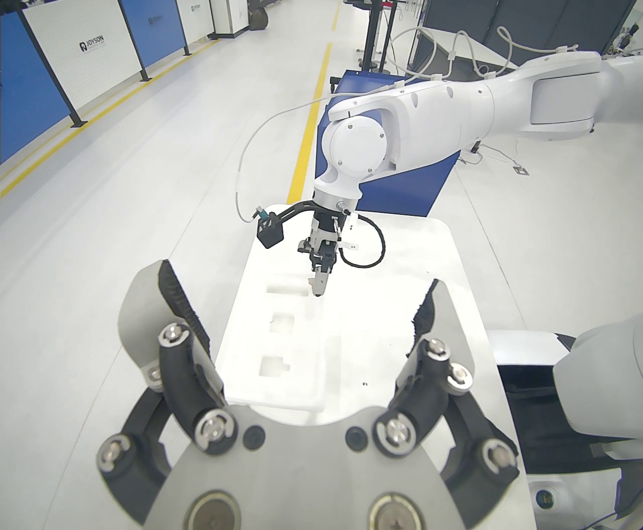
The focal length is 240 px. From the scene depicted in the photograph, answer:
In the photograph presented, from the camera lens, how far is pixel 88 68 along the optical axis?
2401 millimetres

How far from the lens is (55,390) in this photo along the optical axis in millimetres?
932

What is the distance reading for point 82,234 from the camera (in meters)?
1.494

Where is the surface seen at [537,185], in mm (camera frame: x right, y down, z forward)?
(2026, -742, 1992)

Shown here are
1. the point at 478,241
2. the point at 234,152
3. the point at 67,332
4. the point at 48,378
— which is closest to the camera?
the point at 48,378

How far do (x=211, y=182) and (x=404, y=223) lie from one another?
1.587 metres

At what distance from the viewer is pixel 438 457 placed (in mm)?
397

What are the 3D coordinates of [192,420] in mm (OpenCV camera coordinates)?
(-32, 43, 65)

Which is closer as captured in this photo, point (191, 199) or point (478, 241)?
point (478, 241)

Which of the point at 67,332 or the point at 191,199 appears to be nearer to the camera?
the point at 67,332

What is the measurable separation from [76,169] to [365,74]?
2430 mm

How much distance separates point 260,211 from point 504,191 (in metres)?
2.340

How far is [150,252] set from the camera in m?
1.418

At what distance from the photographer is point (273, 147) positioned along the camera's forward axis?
216.7cm

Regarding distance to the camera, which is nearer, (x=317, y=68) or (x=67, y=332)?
(x=67, y=332)

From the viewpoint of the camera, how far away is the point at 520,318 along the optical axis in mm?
1238

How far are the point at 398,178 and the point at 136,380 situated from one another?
1.279m

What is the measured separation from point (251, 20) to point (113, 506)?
8.034m

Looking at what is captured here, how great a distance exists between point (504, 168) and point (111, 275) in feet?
10.456

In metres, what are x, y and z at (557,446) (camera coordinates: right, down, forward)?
(0.727, 0.516, 0.612)

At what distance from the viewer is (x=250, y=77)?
10.898 ft

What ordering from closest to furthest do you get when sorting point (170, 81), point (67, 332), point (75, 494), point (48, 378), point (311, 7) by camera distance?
point (75, 494)
point (48, 378)
point (67, 332)
point (170, 81)
point (311, 7)

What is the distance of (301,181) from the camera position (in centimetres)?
187.2
